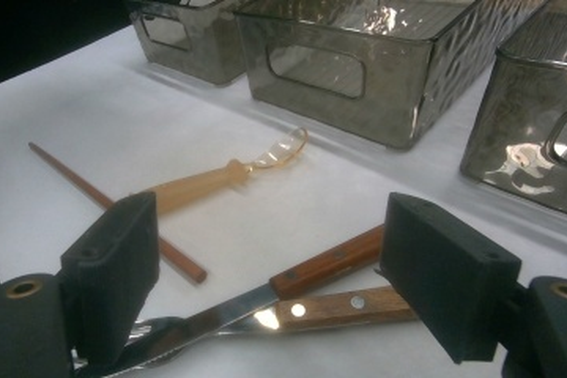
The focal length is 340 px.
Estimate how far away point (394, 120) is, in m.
0.217
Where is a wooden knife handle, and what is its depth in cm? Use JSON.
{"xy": [356, 254], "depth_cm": 17.0}
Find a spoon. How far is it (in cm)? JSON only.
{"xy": [181, 191], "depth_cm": 23.3}
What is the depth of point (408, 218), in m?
0.086
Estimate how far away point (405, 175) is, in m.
0.217
